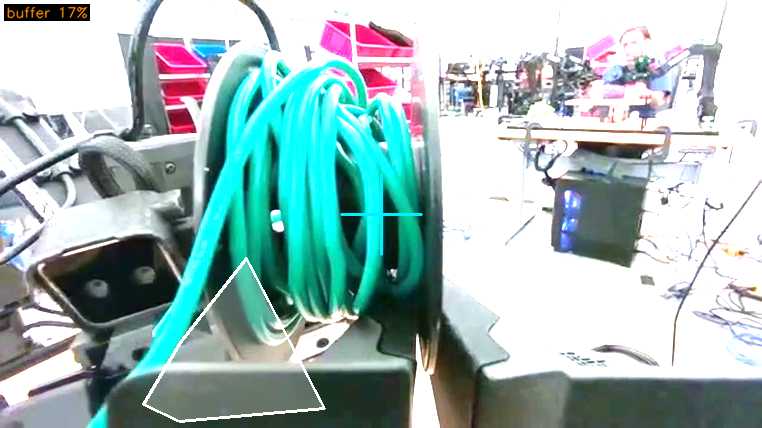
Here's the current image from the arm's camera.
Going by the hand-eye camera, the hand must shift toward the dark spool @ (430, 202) up.
